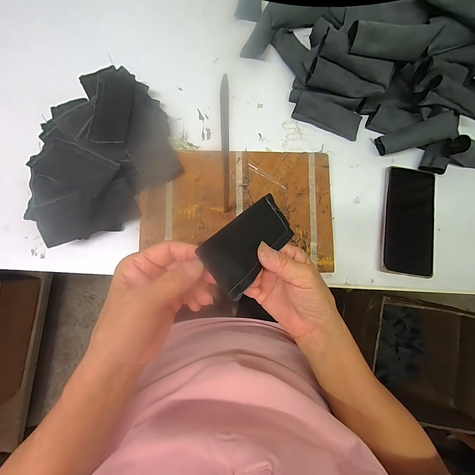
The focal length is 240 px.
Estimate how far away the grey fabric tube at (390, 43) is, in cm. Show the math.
Endpoints: (348, 30), (437, 33)
Actual size: about 11.3 cm
Size in the image = sqrt((437 - 348)^2 + (33 - 30)^2) = 89 px
Distance from the camera = focal length * actual size / size in the image = 240 * 11.3 / 89 = 30.5 cm
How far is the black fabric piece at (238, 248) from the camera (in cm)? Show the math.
Endpoints: (212, 277), (287, 219)
Actual size: about 9.1 cm
Size in the image = sqrt((287 - 212)^2 + (277 - 219)^2) = 95 px
Distance from the camera = focal length * actual size / size in the image = 240 * 9.1 / 95 = 23.0 cm
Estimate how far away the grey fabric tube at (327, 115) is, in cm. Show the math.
Endpoints: (296, 102), (359, 126)
Actual size: about 10.2 cm
Size in the image = sqrt((359 - 296)^2 + (126 - 102)^2) = 67 px
Distance from the camera = focal length * actual size / size in the image = 240 * 10.2 / 67 = 36.5 cm
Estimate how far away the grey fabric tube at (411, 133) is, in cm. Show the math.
Endpoints: (375, 145), (458, 122)
Actual size: about 12.9 cm
Size in the image = sqrt((458 - 375)^2 + (145 - 122)^2) = 86 px
Distance from the camera = focal length * actual size / size in the image = 240 * 12.9 / 86 = 36.0 cm
